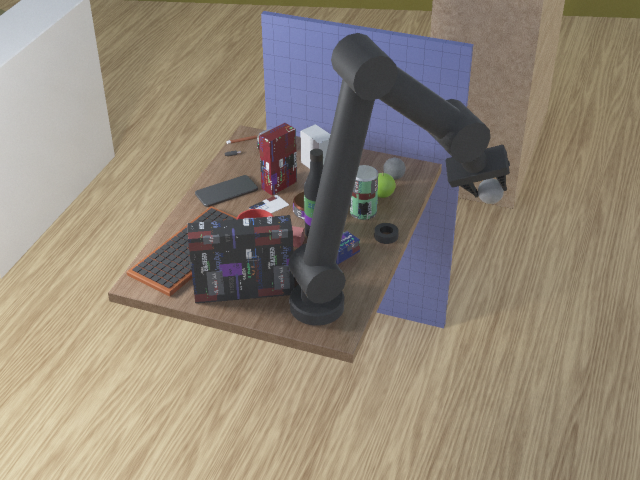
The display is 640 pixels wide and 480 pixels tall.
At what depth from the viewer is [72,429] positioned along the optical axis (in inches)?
115.48

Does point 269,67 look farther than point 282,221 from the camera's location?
Yes

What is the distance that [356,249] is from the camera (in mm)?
2321

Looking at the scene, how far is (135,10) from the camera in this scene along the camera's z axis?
508.7 centimetres

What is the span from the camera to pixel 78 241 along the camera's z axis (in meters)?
3.622

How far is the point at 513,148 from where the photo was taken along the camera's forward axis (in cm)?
359.6

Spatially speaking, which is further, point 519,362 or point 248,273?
point 519,362

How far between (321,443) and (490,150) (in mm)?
1167

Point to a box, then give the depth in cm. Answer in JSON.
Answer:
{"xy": [241, 258], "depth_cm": 213.3}

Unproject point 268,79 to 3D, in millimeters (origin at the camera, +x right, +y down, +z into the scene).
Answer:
(-150, -468, 2902)

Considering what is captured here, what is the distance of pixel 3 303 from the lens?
336.4cm

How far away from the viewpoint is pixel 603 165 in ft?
13.057

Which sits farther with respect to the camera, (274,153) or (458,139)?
(274,153)

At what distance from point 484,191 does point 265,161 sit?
578mm

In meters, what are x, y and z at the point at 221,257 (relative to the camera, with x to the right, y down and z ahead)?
(-0.210, 0.037, 2.125)

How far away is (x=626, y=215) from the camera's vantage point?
372.3cm

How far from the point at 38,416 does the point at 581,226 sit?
2020 mm

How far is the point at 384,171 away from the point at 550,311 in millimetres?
1066

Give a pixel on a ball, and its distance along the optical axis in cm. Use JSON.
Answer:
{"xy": [394, 168], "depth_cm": 252.1}
